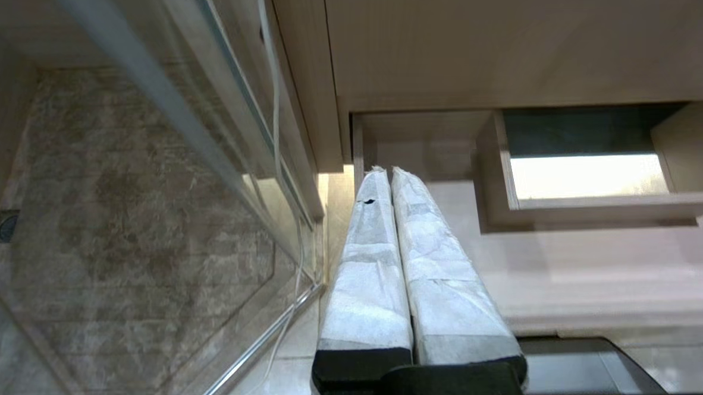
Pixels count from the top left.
Give the depth of the spot at pixel 6,262 relative to the camera. Use metres.
=> 0.969 m.
What's the depth of the spot at pixel 667,75 in this frame in metres?
=> 0.562 m.
Which one is deeper in the image, the spot at pixel 13,158 or the spot at pixel 395,131?
=> The spot at pixel 13,158.
